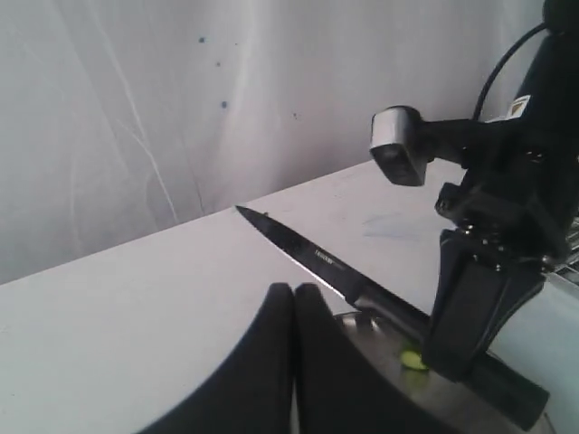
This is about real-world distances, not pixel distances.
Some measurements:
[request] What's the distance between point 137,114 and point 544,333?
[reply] The estimated distance from point 544,333 to point 137,114 is 57.0 cm.
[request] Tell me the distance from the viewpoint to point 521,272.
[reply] The picture puts point 521,272 at a depth of 23.5 cm.
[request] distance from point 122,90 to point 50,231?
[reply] Point 122,90 and point 50,231 are 24.6 cm apart.
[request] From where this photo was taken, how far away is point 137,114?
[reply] Point 137,114 is at a depth of 65.4 cm.
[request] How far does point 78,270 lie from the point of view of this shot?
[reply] The camera is separated from point 78,270 by 66.8 cm.
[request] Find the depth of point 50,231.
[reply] In camera coordinates, point 50,231 has a depth of 68.4 cm.
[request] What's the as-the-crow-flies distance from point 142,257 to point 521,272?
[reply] The distance of point 142,257 from point 521,272 is about 55.8 cm.
